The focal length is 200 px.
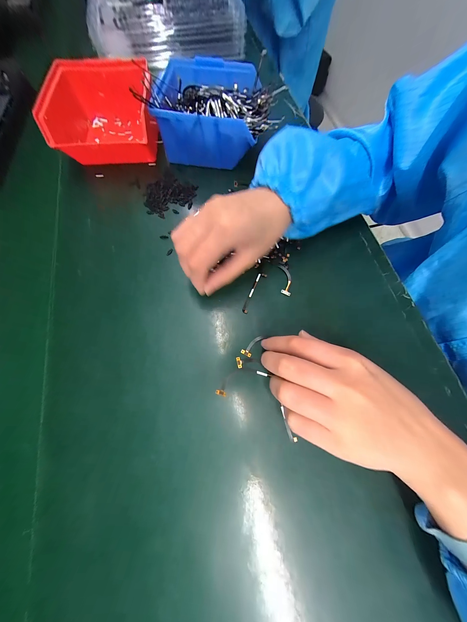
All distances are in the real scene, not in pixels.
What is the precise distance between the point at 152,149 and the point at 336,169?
0.860ft

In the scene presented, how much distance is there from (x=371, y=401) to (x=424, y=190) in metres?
0.274

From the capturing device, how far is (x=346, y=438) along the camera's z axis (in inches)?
5.11

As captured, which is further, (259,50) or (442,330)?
(259,50)

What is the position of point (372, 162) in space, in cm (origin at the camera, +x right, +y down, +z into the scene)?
(16.1, -17.2, 23.3)

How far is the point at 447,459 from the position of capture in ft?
0.401

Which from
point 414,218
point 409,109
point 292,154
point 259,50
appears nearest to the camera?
point 292,154

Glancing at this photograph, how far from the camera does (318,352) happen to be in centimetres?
14.8

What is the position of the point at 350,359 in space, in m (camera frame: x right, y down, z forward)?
(0.081, 0.034, 0.139)

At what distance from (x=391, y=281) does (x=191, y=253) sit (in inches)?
9.04

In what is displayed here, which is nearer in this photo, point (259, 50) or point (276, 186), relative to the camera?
point (276, 186)

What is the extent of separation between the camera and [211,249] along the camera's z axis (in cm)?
16.6

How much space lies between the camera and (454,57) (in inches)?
7.20

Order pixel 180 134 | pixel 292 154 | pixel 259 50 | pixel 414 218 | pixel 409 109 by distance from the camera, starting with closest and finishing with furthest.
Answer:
pixel 292 154, pixel 409 109, pixel 180 134, pixel 414 218, pixel 259 50

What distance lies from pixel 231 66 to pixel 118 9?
1.022ft

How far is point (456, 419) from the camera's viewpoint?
0.188 m

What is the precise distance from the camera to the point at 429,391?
0.648ft

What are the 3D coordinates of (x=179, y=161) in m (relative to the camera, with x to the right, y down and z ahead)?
(-0.078, -0.218, 0.292)

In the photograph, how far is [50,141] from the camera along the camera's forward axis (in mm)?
246

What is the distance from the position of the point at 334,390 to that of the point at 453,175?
0.237m

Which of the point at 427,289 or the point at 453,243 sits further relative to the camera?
the point at 427,289

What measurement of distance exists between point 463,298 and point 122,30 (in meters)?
0.664

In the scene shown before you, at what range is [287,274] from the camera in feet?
0.766
